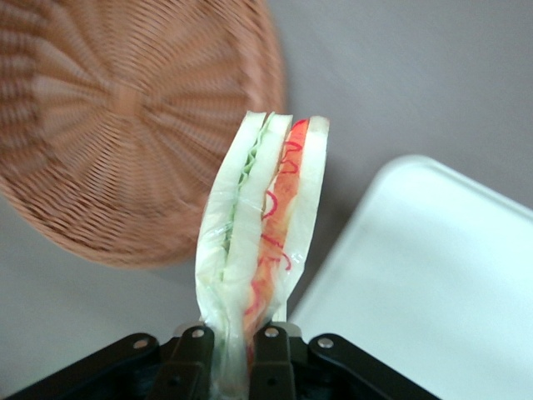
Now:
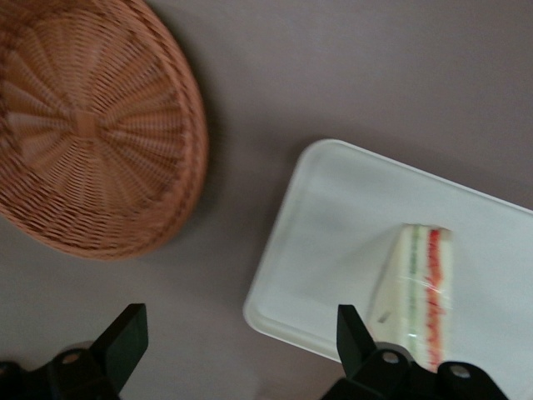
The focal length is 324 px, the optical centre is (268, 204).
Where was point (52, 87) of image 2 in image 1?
[97, 52]
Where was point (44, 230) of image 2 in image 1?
[48, 219]
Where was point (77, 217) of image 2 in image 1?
[90, 209]
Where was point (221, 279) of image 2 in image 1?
hidden
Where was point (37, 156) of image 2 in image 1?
[58, 130]
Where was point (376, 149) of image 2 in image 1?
[474, 179]
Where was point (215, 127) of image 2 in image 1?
hidden
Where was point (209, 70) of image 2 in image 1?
[288, 57]
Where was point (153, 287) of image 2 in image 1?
[162, 311]
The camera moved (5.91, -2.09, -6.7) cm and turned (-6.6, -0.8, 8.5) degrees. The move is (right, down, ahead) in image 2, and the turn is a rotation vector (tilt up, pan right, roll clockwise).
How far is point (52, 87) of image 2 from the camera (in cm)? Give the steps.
In image 1: (97, 52)
Lens distortion: small
With the camera's turn undone = (97, 52) rotated by (6.6, 0.8, -8.5) degrees = (68, 34)
Parallax in y = 34 - 87 = -53 px
Pixels from centre = 34 - 204 = -170 px
Depth = (focal length * move down - pixels from centre * move ahead) / parallax = (324 * (-2.09) - (-170) * (-6.7)) / (-53) = (-677.16 - 1139) / (-53) = -1816.16 / (-53) = 34.3 cm
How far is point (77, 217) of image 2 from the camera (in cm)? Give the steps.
In image 1: (90, 209)
Lens distortion: small
With the camera's turn undone = (90, 209) rotated by (6.6, 0.8, -8.5) degrees = (96, 198)
Parallax in x = 96 - 77 = 19 px
Pixels from centre = 96 - 268 = -172 px
Depth = (focal length * move right - pixels from centre * move ahead) / parallax = (324 * 5.91 - (-172) * (-6.7)) / 19 = (1914.84 - 1152.4) / 19 = 762.44 / 19 = 40.1 cm
